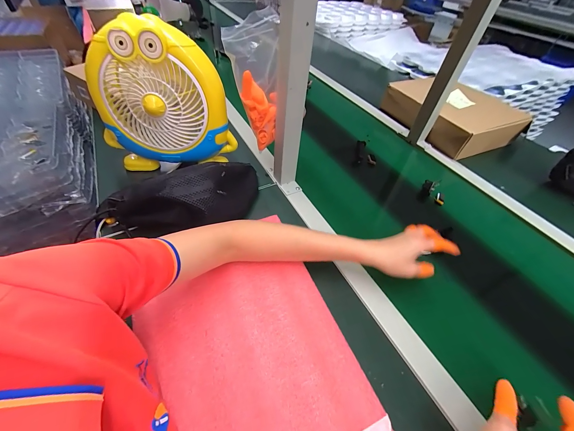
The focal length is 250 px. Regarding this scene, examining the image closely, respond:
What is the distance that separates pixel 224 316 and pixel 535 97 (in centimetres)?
142.8

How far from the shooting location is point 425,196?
0.578 metres

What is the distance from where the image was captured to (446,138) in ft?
2.224

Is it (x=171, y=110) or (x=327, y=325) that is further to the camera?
(x=171, y=110)

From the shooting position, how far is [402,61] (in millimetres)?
1136

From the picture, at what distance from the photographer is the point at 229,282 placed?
1.269 feet

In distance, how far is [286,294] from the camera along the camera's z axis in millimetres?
380

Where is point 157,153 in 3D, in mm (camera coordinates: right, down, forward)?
(-272, -131, 524)

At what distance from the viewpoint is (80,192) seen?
1.637ft

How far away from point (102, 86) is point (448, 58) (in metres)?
0.716

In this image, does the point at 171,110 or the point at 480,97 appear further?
the point at 480,97

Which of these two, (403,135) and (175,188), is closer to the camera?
(175,188)

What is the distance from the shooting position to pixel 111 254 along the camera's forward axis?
0.752 ft

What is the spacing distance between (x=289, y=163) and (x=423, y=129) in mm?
422

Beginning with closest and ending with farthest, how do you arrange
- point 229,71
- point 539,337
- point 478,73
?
point 539,337
point 478,73
point 229,71

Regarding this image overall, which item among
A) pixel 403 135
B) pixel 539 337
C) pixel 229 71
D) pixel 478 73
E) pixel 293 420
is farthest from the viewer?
pixel 229 71

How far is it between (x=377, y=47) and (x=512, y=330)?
174.1 centimetres

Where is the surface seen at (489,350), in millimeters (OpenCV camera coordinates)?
(309, 207, 379)

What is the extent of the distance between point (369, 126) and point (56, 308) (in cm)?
85.0

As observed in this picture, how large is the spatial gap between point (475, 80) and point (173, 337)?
1.275 meters

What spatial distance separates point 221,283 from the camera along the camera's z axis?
1.261 feet

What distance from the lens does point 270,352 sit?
12.98 inches

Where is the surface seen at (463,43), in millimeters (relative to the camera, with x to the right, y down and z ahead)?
(381, -372, 537)
